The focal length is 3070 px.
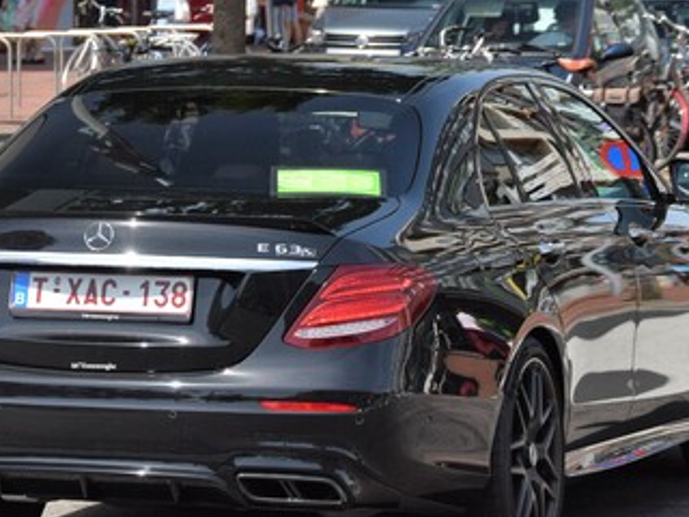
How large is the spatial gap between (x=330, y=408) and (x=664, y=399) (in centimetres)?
236

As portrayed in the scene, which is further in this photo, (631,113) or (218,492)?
(631,113)

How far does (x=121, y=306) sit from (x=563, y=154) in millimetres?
2158

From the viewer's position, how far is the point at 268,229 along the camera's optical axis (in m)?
7.80

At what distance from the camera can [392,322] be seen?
7766 millimetres

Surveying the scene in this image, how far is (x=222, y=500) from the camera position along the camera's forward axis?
7749 mm

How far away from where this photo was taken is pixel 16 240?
7.92 meters

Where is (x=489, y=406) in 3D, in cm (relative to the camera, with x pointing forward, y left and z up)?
(810, -38, -39)

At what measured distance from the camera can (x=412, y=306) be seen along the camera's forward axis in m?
7.82

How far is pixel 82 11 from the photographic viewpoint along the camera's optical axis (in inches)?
1989

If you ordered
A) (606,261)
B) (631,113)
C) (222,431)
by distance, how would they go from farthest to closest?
1. (631,113)
2. (606,261)
3. (222,431)

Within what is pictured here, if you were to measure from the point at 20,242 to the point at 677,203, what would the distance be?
3.14 metres

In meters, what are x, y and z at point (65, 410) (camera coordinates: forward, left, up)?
(7.76, 0.71, -0.38)

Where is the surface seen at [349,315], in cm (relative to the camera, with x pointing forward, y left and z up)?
(772, -1, -14)

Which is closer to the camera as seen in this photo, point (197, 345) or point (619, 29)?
point (197, 345)

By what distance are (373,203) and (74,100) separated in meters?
1.19

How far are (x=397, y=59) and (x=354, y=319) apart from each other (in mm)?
1769

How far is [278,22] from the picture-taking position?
159 feet

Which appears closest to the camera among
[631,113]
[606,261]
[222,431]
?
[222,431]

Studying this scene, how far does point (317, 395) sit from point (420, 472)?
15.5 inches

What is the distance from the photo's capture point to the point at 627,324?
937 centimetres

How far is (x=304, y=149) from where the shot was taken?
27.5ft

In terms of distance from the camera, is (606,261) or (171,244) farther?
(606,261)
